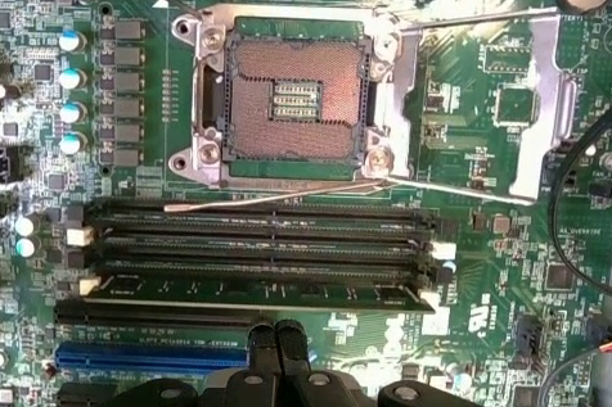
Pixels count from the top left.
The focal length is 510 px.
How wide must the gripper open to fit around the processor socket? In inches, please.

2.2

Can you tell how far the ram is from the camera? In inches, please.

8.2

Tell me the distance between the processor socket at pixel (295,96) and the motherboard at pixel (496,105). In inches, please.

3.3

